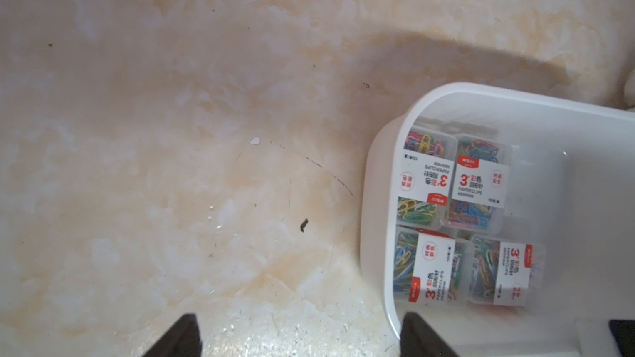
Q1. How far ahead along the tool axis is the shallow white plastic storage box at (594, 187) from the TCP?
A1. 0.166 m.

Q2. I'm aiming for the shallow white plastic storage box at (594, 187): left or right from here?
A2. Right.

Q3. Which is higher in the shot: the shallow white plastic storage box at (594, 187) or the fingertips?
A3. The shallow white plastic storage box at (594, 187).

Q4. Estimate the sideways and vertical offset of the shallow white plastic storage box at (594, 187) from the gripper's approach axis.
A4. Right by 0.281 m, down by 0.044 m.

